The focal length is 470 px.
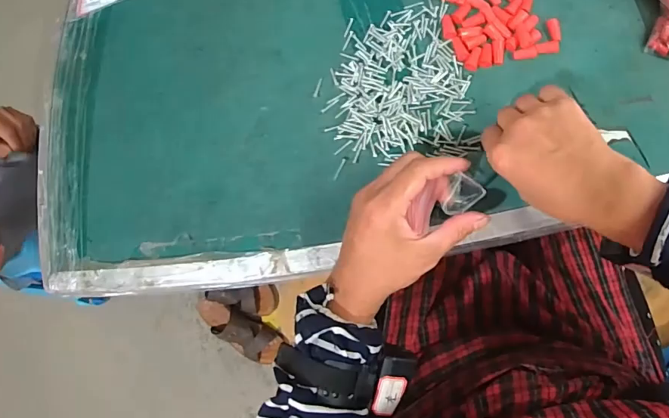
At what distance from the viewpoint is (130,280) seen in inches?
16.73

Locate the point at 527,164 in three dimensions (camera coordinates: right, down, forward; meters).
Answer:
(0.125, -0.028, 0.282)

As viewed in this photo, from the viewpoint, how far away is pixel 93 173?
0.453 m

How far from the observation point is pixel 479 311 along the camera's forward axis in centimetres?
47.9

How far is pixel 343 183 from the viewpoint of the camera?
15.79 inches

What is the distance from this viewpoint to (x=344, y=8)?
1.382 ft

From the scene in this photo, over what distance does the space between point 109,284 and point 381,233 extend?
0.955 feet

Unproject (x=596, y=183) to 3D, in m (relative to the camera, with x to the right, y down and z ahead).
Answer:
(0.160, -0.013, 0.253)

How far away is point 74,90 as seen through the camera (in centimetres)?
47.2

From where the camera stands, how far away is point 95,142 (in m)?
0.455

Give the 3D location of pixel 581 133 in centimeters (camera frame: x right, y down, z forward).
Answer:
(16.1, -4.8, 27.2)

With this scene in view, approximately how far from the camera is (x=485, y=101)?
0.383 m

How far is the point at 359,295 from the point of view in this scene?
1.111 feet
